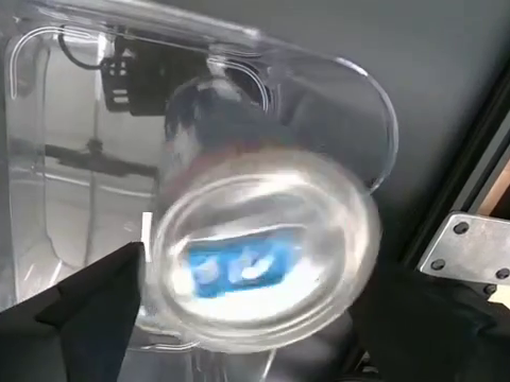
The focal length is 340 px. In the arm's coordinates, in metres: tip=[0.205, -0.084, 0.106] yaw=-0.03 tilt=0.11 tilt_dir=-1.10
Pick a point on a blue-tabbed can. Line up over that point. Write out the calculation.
Blue-tabbed can: at (256, 260)
Where the gripper would land: (241, 251)
Error right in the image: about 0.002 m
Error up in the image: about 0.008 m, after correcting for the viewing angle (in raw pixels, the point is below the landing spot)
Image right, in the arm's axes = (cos(yaw), sin(yaw)) = (cos(-0.03), sin(-0.03)) = (1.000, -0.030)
Image up, in the arm's axes = (-sin(yaw), cos(yaw)) = (0.030, 1.000)
Move = error right * image right + error up * image up = 0.002 * (1.000, -0.030) + 0.008 * (0.030, 1.000) = (0.002, 0.008) m
Goal = tip + move = (0.205, -0.084) + (0.002, 0.008) = (0.207, -0.076) m
Distance to move = sqrt(0.002^2 + 0.008^2) = 0.008 m
Lined up already (within 0.02 m)? 0.008 < 0.02, so yes
